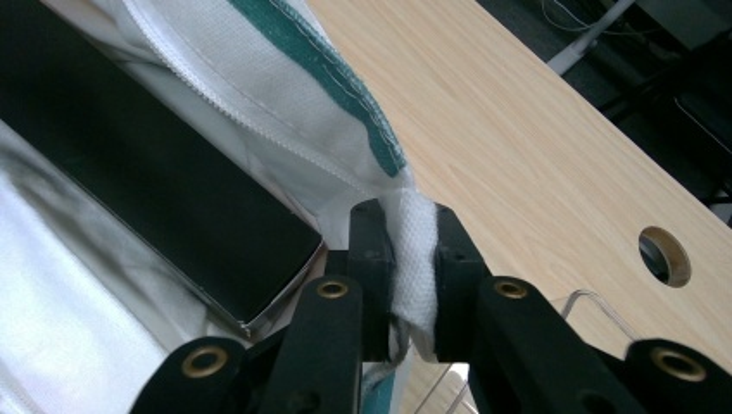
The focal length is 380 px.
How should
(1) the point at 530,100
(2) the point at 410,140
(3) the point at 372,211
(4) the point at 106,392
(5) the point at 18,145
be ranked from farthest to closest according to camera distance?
(1) the point at 530,100, (2) the point at 410,140, (5) the point at 18,145, (4) the point at 106,392, (3) the point at 372,211

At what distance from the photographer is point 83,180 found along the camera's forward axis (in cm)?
14.6

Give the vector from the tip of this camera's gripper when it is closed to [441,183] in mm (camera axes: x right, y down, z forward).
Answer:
(45, -23, 153)

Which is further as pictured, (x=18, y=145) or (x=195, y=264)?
(x=18, y=145)

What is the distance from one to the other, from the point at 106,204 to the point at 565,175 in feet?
1.007

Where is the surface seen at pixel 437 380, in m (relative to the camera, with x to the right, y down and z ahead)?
(0.040, 0.096, 0.207)

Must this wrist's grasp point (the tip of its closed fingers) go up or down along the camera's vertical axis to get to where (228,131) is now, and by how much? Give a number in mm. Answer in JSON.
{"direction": "up", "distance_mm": 43}

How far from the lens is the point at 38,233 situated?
16.3cm

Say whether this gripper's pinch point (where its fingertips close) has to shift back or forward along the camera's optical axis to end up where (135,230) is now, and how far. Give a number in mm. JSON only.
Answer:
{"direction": "forward", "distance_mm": 32}

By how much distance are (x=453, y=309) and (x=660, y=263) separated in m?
0.320

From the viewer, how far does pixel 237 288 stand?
14.6 cm

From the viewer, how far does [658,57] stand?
1.561 metres

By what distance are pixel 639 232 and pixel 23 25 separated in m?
0.406

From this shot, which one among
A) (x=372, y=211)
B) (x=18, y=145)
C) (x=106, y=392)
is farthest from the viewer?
(x=18, y=145)

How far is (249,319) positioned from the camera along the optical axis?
14.3 cm

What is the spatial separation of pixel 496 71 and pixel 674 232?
20.0 centimetres

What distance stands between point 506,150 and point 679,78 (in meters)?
1.242

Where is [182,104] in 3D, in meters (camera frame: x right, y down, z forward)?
(-0.089, -0.050, 0.181)

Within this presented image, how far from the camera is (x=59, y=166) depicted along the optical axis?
146mm

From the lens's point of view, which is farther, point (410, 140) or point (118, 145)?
point (410, 140)

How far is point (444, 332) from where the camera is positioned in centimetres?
7.8

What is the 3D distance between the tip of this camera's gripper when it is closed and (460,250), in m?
0.034

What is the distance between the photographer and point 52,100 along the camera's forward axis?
154 millimetres

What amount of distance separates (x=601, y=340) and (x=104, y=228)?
305 millimetres

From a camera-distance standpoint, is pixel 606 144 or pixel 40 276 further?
pixel 606 144

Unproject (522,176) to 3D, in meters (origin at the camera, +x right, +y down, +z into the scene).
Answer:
(0.121, -0.023, 0.288)

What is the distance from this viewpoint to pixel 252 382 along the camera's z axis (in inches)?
2.37
